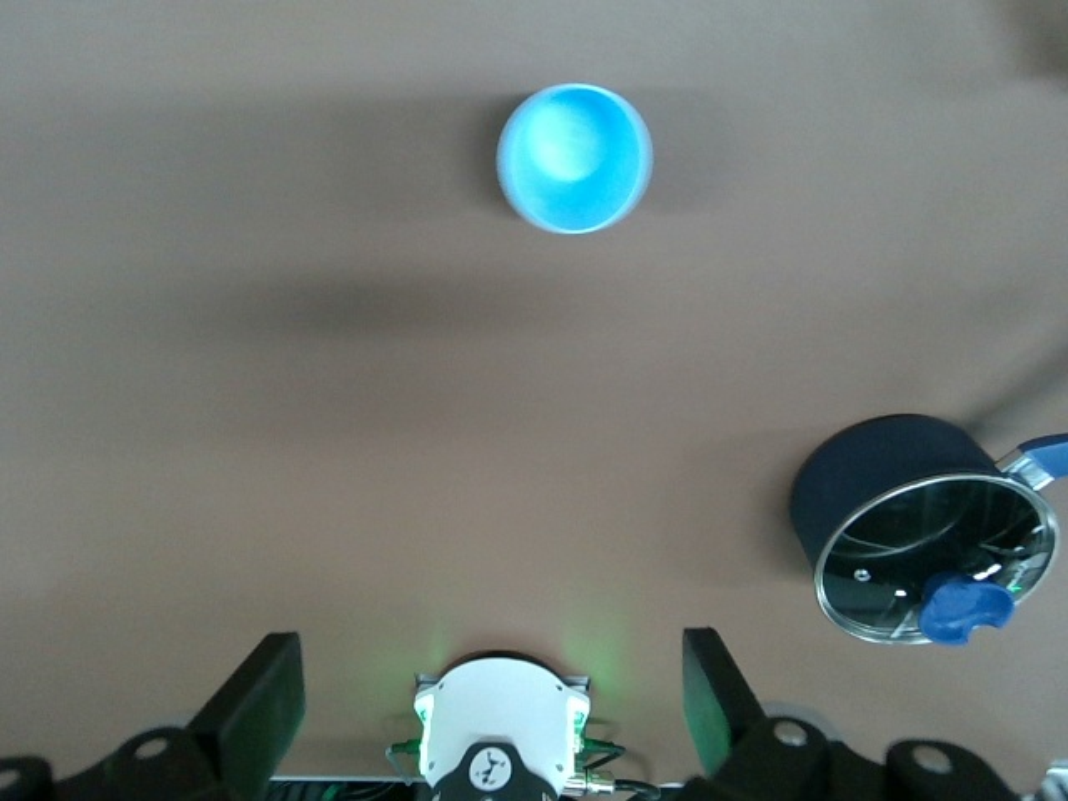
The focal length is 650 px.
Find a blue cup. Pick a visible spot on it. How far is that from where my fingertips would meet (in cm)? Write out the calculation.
Where the fingertips would meet: at (495, 638), depth ≈ 16.4 cm
Blue cup: at (576, 149), depth ≈ 40.4 cm
Forward = object depth - fingertip depth = 40.4 - 16.4 = 24.0 cm
Right of the fingertips ≈ 3.5 cm
Down from the fingertips ≈ -21.9 cm
Straight-line distance = √(forward² + right² + down²) = √(24.0² + 3.5² + (-21.9)²) = 32.7 cm
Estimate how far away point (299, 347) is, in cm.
48.9
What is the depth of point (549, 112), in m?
0.391
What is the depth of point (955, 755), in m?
0.094
